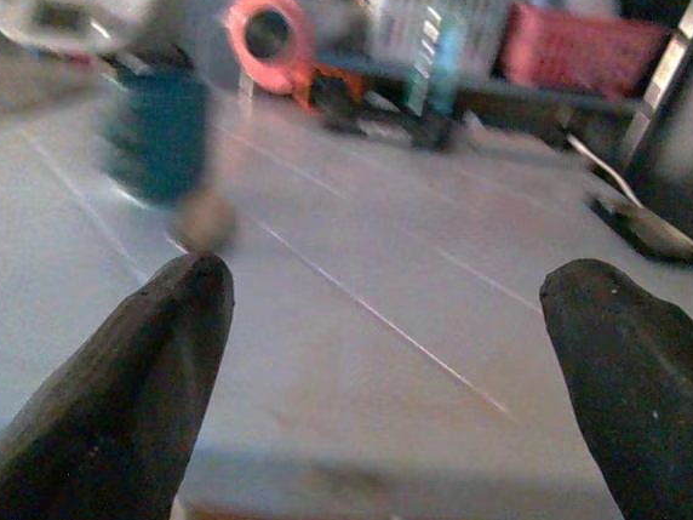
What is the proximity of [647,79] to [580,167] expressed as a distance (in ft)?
0.945

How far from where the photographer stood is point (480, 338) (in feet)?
0.996

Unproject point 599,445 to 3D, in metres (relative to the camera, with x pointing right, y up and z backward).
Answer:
(0.041, -0.030, -0.080)

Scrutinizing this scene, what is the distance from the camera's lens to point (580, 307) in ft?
0.286

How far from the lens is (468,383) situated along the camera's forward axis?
266mm

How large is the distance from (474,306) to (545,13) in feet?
2.189

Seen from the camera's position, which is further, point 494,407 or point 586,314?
point 494,407

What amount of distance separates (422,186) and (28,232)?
368 mm

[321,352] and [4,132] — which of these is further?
[4,132]

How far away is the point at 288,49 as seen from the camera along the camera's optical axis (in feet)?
2.574

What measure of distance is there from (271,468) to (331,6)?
30.97 inches

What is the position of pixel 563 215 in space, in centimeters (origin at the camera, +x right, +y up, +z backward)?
(23.9, 5.0, -53.8)

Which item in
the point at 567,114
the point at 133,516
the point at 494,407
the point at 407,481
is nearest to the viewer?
the point at 133,516

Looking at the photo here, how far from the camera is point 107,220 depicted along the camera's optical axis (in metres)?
0.360

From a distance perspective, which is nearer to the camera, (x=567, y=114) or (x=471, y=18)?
(x=471, y=18)

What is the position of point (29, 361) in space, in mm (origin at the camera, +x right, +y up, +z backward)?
(-146, -47, -228)

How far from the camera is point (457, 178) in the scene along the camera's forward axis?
585mm

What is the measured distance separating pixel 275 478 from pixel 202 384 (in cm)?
13.9

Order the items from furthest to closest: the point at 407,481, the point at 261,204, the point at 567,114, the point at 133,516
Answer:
the point at 567,114 > the point at 261,204 > the point at 407,481 > the point at 133,516

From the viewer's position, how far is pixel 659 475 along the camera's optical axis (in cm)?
6.6

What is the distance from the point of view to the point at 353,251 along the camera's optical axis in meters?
0.374

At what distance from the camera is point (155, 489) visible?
0.224 feet

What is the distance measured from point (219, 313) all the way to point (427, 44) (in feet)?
2.525
